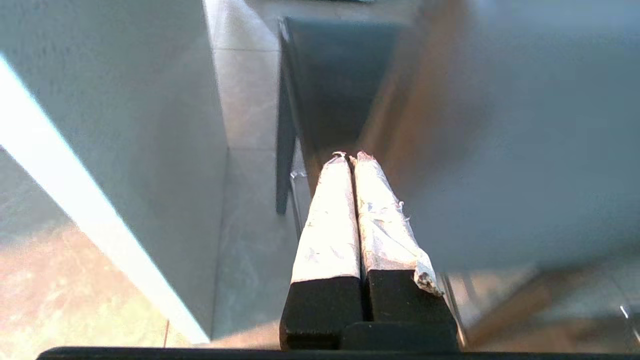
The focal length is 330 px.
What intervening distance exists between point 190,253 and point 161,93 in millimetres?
279

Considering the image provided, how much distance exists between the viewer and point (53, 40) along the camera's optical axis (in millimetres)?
210

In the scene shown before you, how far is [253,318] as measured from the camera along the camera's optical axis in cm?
78.2

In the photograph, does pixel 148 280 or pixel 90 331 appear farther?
pixel 90 331

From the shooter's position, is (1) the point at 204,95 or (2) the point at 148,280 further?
(1) the point at 204,95

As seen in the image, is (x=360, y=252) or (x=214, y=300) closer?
(x=360, y=252)

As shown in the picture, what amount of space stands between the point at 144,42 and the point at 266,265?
2.063 feet

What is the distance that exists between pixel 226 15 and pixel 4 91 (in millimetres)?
1729

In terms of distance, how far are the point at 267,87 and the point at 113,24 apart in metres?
1.079

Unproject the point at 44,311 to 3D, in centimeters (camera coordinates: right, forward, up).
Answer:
(-64.3, 74.1, -29.3)

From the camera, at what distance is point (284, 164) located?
0.752 meters

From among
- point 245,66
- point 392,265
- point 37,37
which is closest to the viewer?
point 392,265

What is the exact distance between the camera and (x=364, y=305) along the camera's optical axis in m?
0.075

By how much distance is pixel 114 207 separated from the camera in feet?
0.961

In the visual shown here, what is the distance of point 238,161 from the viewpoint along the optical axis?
1.083 meters

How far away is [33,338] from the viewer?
0.707m

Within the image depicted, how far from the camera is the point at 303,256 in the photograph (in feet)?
0.281

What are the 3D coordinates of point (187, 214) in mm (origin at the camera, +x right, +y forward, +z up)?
(-231, 558, -51)

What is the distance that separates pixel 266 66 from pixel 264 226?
819mm

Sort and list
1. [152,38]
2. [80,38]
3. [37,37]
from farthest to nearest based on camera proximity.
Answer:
1. [152,38]
2. [80,38]
3. [37,37]

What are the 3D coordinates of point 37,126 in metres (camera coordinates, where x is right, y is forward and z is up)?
(-0.184, 0.207, 0.038)

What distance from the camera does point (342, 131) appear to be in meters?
0.370

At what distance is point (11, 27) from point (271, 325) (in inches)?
29.05
